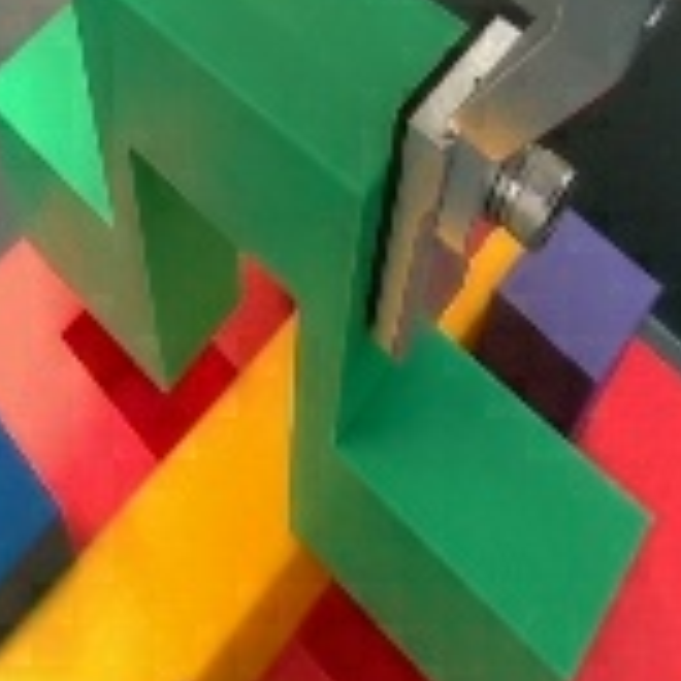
Tell me the distance from the viewpoint to point (x=265, y=234).
A: 134 millimetres B: 580 millimetres C: 278 millimetres D: 1206 millimetres
Answer: A: 134 millimetres
Give me the depth of point (x=678, y=43).
A: 288 millimetres B: 467 millimetres
Answer: A: 288 millimetres
Point (x=580, y=606) is how far from the camera?
A: 258 millimetres B: 88 millimetres C: 440 millimetres D: 151 millimetres
Answer: D: 151 millimetres
